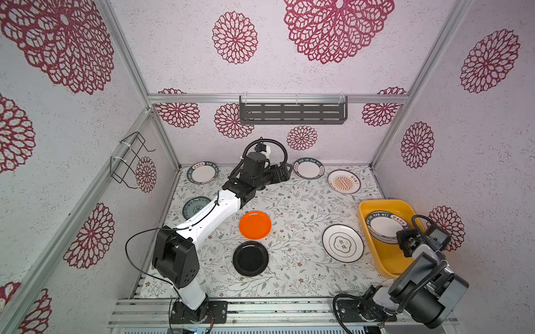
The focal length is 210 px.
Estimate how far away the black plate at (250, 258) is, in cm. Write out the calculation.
True size ≈ 15.1 cm
Edge pixels: (232, 258), (268, 258)
Size in pixels = 268 - 232 = 36 px
Depth = focal length · true size / size in pixels = 210 · 15.1 / 36 = 88.1 cm
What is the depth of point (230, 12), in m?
0.73
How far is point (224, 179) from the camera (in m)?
1.18
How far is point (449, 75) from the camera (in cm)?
77.5
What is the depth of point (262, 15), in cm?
73.7
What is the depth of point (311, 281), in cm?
82.7
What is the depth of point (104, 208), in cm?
72.6
